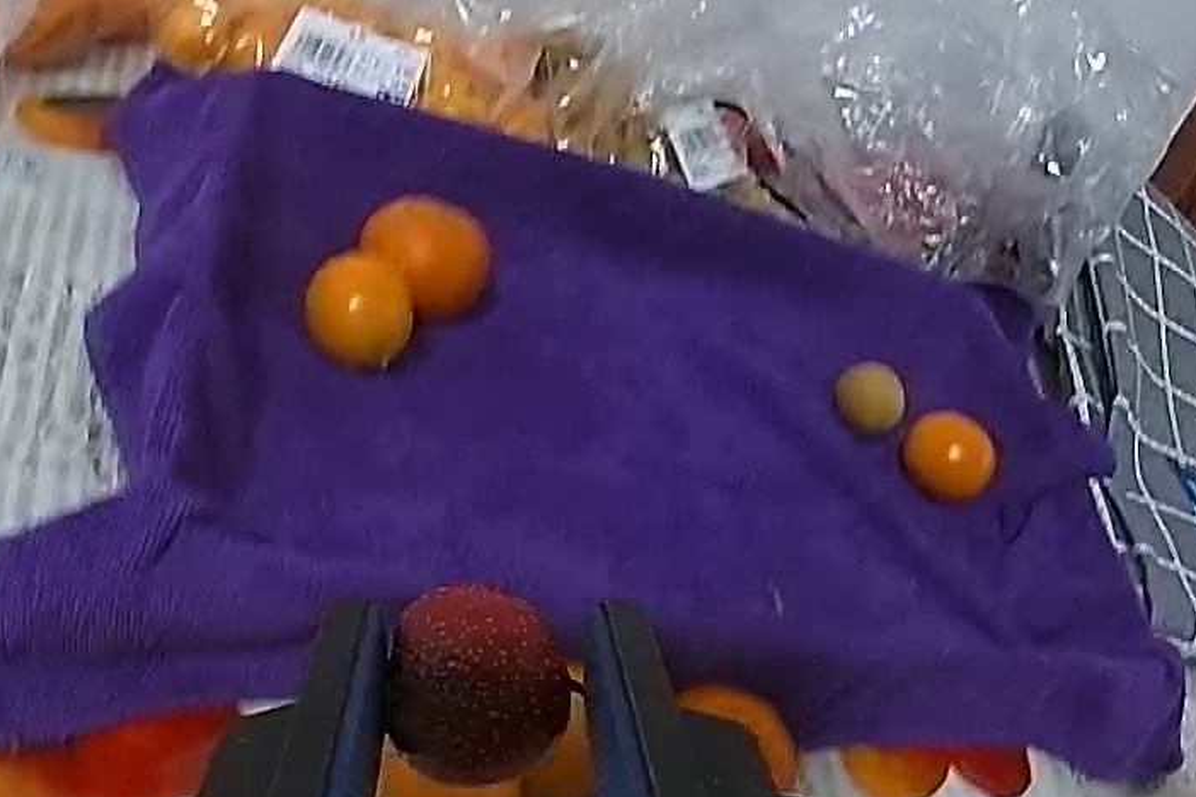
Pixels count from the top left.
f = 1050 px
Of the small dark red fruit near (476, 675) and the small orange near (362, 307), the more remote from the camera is the small orange.
